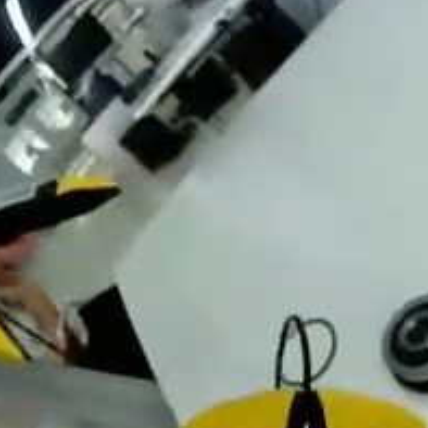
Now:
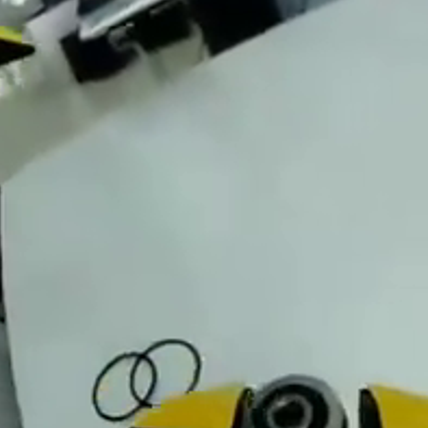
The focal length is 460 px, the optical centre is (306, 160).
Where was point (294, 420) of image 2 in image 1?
[424, 336]
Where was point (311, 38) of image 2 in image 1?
[337, 37]
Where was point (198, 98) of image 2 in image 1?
[260, 129]
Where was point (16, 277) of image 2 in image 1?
[153, 338]
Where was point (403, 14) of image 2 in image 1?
out of view
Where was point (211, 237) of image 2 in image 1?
[312, 231]
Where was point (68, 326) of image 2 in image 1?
[212, 356]
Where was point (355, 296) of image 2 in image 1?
out of view
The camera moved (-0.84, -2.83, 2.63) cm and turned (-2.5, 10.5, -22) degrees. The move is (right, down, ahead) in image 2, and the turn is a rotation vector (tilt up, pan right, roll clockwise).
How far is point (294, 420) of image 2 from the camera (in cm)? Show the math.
In image 1: (424, 336)
Lens distortion: too large to triangulate
Depth ≈ 16.4 cm
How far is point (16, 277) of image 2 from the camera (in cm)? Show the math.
In image 1: (153, 338)
Lens distortion: too large to triangulate
Depth ≈ 32.2 cm
